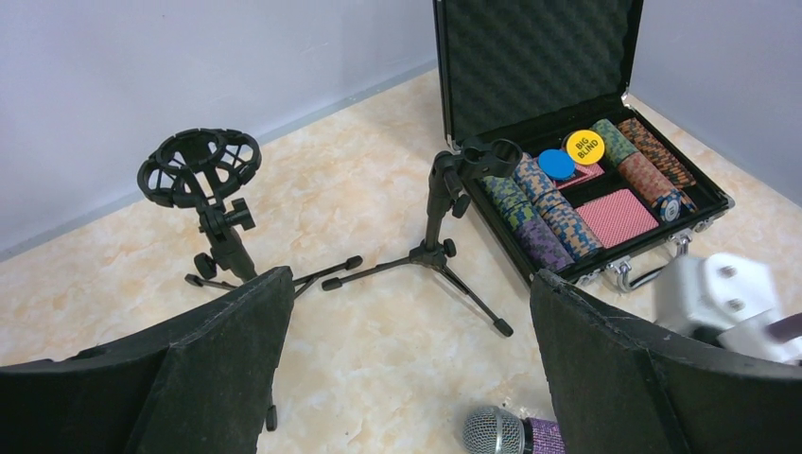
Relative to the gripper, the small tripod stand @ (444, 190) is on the right.
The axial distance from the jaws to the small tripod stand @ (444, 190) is 16.1 centimeters.
